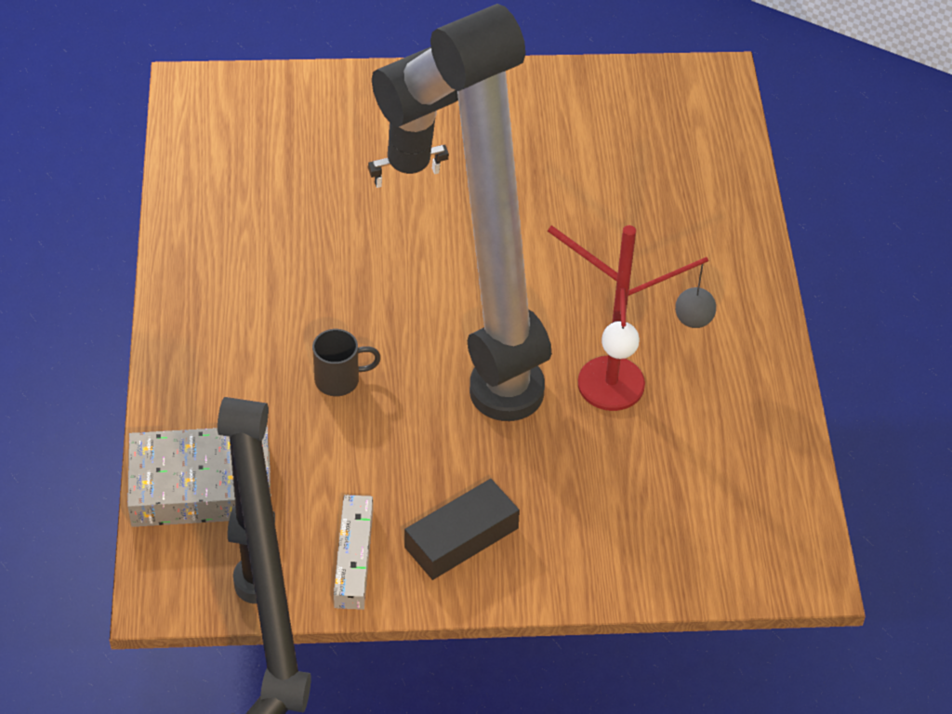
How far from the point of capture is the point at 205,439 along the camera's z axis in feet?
10.509

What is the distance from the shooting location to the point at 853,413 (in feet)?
14.133

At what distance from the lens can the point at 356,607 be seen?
3.072 m

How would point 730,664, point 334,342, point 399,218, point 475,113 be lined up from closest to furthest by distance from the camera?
1. point 475,113
2. point 334,342
3. point 399,218
4. point 730,664

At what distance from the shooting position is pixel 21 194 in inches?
183.24

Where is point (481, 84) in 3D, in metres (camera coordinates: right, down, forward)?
(0.007, -0.387, 2.891)

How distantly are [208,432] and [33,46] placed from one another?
6.801 feet

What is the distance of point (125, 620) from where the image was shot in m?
3.055

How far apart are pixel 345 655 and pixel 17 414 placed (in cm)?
91.0

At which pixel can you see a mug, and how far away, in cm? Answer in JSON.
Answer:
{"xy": [338, 362], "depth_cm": 327.1}

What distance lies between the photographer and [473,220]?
3.076 m

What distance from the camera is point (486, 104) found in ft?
9.560

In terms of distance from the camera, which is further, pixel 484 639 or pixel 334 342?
pixel 484 639

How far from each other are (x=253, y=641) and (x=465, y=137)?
2.680 feet

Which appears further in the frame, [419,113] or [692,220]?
[692,220]

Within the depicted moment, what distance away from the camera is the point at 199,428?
328.7 cm

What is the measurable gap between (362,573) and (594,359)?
57.6 cm

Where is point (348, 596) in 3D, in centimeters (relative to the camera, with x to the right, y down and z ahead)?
(-19.1, 35.8, 304.9)
